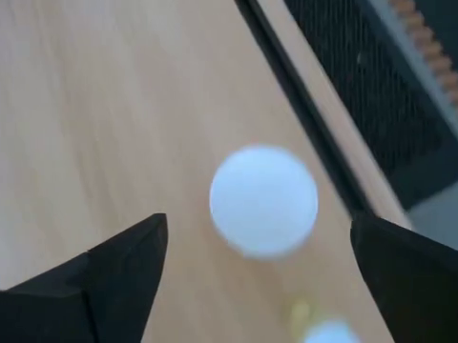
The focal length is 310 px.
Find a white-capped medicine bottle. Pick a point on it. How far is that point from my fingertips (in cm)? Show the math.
Where the fingertips would meet: at (260, 225), depth ≈ 10.9 cm
White-capped medicine bottle: at (263, 199), depth ≈ 12.3 cm
Ahead = object depth - fingertip depth = 12.3 - 10.9 = 1.4 cm
Right of the fingertips ≈ 0.3 cm
Down from the fingertips ≈ -0.8 cm
Total distance = √(ahead² + right² + down²) = √(1.4² + 0.3² + (-0.8)²) = 1.6 cm
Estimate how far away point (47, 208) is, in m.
0.191
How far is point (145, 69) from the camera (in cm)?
20.0
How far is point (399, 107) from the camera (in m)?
0.514
